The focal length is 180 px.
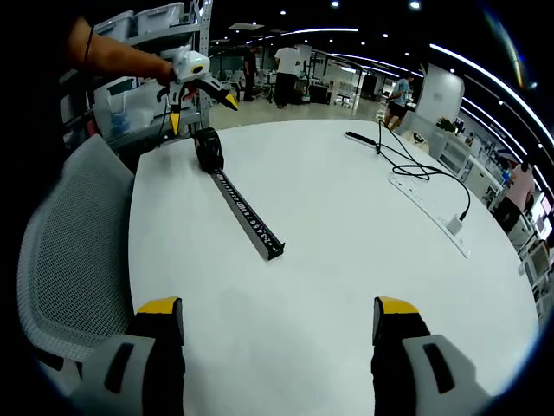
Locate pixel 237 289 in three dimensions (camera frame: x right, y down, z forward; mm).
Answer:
(-50, 91, 207)

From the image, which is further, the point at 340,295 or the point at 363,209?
the point at 363,209

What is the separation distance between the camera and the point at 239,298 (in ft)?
0.653

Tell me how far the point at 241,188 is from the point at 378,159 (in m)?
0.441

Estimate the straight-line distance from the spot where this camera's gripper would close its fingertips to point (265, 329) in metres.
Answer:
0.085

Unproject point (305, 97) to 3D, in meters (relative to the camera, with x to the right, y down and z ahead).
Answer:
(0.682, -2.967, 3.927)

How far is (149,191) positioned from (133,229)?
10.3cm

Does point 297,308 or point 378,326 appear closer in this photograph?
point 378,326

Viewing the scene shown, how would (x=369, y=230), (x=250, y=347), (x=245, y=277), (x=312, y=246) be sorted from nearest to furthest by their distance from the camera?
(x=250, y=347) → (x=245, y=277) → (x=312, y=246) → (x=369, y=230)

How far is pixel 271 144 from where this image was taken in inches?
19.29

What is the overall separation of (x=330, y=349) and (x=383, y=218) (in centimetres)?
25.7

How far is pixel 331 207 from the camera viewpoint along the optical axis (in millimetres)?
324

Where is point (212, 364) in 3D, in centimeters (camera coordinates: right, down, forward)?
(-7.1, 16.0, 13.8)

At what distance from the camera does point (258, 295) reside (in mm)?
205

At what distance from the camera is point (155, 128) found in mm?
732

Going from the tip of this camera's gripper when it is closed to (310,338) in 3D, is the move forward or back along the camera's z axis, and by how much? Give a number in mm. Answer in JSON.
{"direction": "forward", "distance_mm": 45}

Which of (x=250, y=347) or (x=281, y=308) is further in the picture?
(x=281, y=308)

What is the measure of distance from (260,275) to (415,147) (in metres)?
0.992

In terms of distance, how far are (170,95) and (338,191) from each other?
0.418 meters

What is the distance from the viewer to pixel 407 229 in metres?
0.302

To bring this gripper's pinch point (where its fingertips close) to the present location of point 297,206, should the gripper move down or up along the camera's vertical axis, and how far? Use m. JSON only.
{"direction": "up", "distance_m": 0.076}

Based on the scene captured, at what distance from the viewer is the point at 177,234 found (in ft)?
0.828

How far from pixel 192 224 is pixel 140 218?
0.114 metres

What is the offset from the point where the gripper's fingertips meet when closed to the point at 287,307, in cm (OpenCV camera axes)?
(0.6, 4.7, 7.1)

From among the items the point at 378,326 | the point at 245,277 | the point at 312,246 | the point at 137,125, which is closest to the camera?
the point at 378,326

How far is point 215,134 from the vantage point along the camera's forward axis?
1.116 feet

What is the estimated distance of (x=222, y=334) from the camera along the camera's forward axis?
0.541 ft
